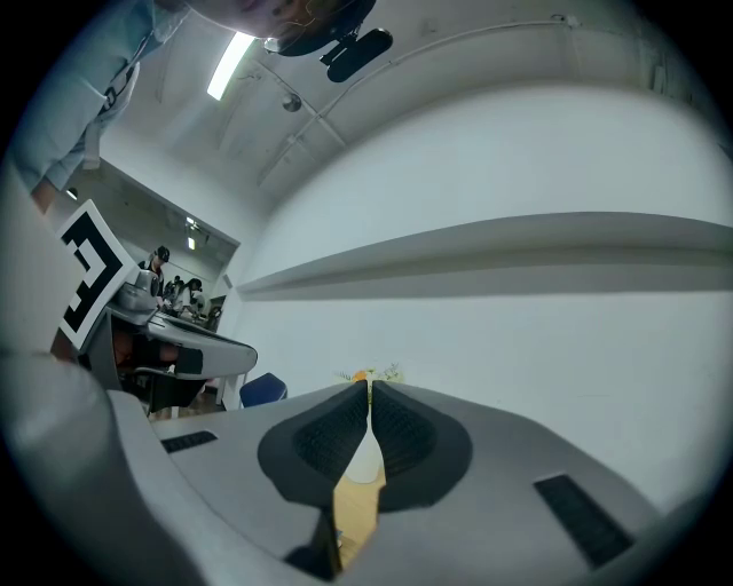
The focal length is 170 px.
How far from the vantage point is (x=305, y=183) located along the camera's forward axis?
1.933m

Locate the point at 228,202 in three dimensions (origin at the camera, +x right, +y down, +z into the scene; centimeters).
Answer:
(-214.4, -134.8, 199.8)

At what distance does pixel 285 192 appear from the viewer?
8.207ft

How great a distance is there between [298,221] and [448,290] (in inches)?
52.46

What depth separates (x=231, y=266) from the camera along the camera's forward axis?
2.096 m

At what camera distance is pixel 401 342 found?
614mm

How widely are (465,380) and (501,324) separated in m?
0.200

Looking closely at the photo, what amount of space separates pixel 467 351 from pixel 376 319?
1.231ft

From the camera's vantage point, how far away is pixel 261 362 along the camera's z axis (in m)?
1.160

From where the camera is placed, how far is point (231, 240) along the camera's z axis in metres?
2.181

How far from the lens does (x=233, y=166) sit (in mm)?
1963

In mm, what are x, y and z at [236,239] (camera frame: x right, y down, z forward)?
(-2002, -768, 2146)

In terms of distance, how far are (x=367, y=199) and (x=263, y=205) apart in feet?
8.578

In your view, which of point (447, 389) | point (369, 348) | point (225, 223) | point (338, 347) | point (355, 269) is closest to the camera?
point (447, 389)

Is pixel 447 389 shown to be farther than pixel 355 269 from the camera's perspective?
No

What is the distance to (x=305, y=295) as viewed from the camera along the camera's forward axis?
112.9 cm

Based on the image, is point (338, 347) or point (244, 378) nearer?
point (338, 347)

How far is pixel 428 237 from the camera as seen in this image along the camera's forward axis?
21.73 inches

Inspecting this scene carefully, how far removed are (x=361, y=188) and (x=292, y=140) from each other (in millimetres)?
1615

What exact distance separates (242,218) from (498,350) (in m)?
3.235

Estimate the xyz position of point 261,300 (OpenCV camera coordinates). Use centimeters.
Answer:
(-112.6, 9.8, 161.4)

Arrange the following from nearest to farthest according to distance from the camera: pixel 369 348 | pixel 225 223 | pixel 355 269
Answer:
1. pixel 369 348
2. pixel 355 269
3. pixel 225 223

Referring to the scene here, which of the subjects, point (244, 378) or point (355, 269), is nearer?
point (355, 269)
